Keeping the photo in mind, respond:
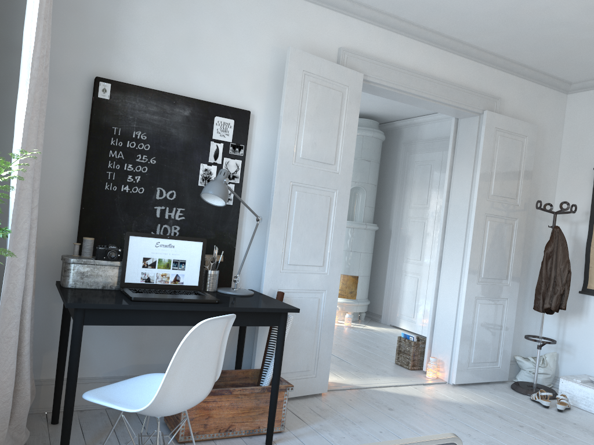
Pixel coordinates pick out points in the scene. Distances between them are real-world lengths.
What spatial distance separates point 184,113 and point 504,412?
3114 mm

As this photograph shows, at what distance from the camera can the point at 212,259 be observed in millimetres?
3116

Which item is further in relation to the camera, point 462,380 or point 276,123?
point 462,380

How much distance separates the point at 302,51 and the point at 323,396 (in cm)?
240

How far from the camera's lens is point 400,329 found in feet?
22.1

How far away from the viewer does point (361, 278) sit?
22.5 feet

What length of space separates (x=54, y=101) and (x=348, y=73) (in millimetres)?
1921

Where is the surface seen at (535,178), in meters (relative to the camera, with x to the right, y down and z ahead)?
(2.22, -0.50, 4.79)

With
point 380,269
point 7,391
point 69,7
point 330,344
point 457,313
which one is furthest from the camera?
point 380,269

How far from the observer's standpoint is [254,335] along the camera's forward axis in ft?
11.5

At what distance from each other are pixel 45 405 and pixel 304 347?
5.35ft

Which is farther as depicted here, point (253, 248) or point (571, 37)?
point (571, 37)

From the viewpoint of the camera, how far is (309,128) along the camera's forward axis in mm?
3453

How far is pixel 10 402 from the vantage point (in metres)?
2.16

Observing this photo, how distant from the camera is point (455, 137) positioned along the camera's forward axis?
183 inches

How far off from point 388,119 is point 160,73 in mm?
4553

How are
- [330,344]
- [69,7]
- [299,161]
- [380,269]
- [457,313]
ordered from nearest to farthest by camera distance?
1. [69,7]
2. [299,161]
3. [330,344]
4. [457,313]
5. [380,269]

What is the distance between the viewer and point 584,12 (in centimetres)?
340

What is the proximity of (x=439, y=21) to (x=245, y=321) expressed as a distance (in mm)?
2660

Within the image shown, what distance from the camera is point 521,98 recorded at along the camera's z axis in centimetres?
463

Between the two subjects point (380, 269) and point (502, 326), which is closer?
point (502, 326)

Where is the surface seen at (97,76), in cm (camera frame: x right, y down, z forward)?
(-112, -87, 289)

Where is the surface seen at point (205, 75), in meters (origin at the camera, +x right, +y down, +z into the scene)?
(-0.57, -0.98, 3.24)
